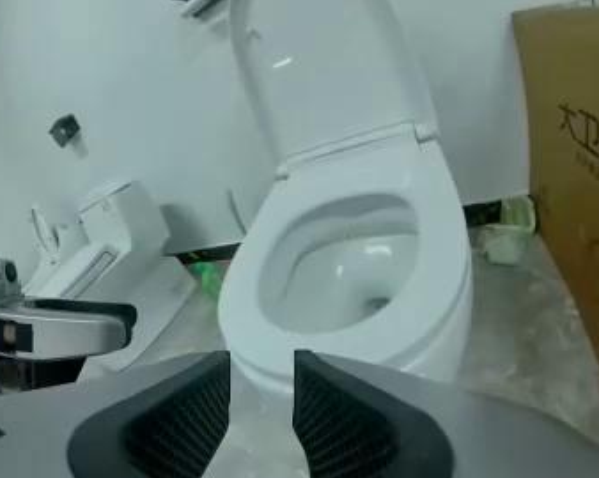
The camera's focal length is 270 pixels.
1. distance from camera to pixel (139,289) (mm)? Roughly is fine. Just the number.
1011
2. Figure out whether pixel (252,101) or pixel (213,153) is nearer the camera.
pixel (252,101)
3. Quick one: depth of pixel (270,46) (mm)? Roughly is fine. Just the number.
537
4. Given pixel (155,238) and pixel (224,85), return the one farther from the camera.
pixel (155,238)
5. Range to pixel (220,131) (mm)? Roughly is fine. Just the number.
937
